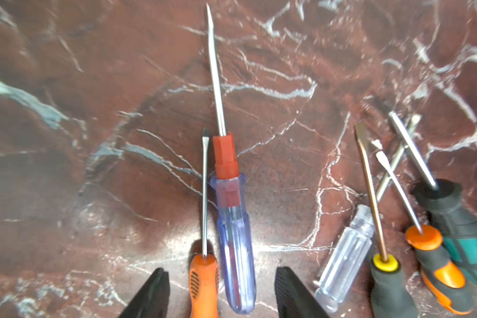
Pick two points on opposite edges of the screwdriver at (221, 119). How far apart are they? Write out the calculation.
Physical size ≈ 17.0 cm
Edges: (210, 10), (241, 313)
Size in the image = sqrt((241 - 210)^2 + (313 - 10)^2) = 305 px
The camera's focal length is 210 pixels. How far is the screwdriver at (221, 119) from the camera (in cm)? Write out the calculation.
Depth = focal length * physical size / size in the image = 210 * 17.0 / 305 = 11.7 cm
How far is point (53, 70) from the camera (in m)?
0.10
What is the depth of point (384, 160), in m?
0.14
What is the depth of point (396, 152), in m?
0.15
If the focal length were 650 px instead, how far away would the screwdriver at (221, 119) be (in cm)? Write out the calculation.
Depth = focal length * physical size / size in the image = 650 * 17.0 / 305 = 36.2 cm
